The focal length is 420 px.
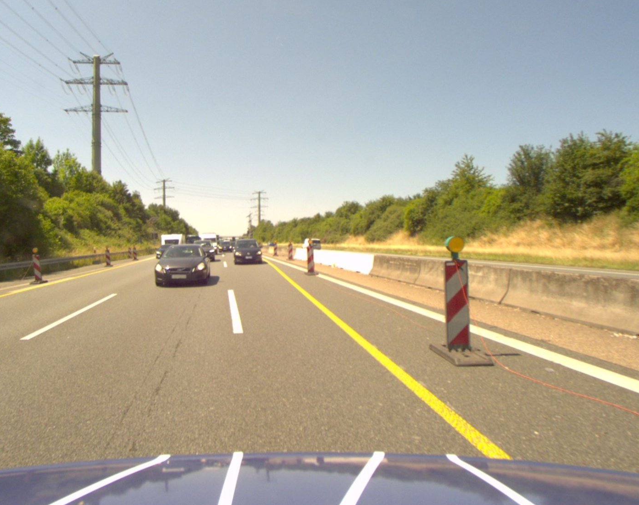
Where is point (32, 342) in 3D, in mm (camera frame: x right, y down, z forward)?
(-4926, 1558, 6321)

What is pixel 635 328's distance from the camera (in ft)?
23.1

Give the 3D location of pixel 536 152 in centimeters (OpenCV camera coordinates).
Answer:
(2077, -1004, 4677)

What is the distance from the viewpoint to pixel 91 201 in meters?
50.9

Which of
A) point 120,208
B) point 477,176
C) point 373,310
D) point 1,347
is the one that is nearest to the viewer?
point 1,347

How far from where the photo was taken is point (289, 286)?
14381mm

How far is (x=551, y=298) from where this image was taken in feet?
27.9

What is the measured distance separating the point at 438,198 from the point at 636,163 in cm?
2759

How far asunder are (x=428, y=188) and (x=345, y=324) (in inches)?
2334

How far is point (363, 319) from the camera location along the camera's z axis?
867 cm

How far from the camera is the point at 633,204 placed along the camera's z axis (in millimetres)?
35525

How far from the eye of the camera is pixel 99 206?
5855 centimetres

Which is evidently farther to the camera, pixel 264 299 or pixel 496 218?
pixel 496 218

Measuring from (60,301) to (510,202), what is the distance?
155 ft

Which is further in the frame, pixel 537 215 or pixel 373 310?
pixel 537 215

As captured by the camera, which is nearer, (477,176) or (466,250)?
(466,250)

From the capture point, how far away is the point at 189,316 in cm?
882

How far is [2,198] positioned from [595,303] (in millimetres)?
26218

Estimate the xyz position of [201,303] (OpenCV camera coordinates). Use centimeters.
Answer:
(-319, 136, 1058)

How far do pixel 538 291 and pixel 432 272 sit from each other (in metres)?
4.07

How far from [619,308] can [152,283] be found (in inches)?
547

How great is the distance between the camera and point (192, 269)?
13.4 m

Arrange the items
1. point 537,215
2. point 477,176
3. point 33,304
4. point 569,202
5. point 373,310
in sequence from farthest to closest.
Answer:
point 477,176, point 537,215, point 569,202, point 33,304, point 373,310
